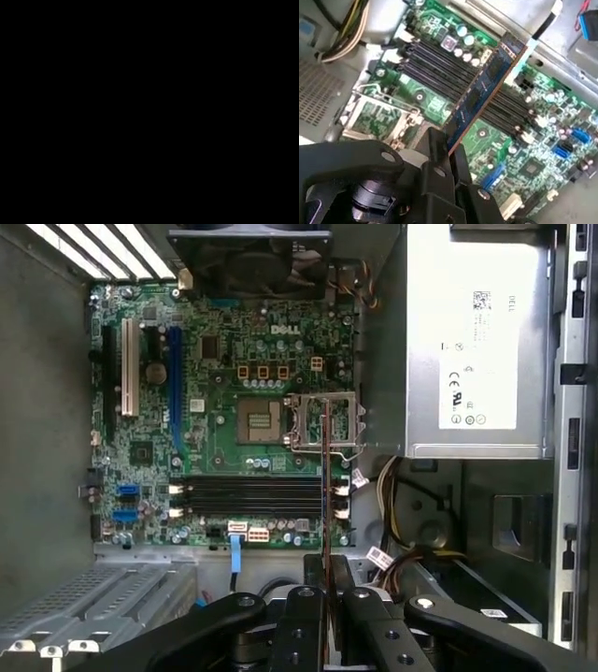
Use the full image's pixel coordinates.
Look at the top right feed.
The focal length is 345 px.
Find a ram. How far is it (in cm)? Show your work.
Pixel: (488, 78)
Edges: (448, 136), (517, 39)
Span in the image = √((517 - 448)² + (136 - 39)²) = 119 px
Real span ≈ 5.0 cm
Distance from the camera = focal length · real span / span in the image = 345 · 5.0 / 119 = 14.5 cm
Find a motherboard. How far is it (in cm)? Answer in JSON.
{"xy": [548, 95], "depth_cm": 32.6}
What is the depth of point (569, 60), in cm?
31.9
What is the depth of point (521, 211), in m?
0.401
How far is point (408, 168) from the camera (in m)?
0.124
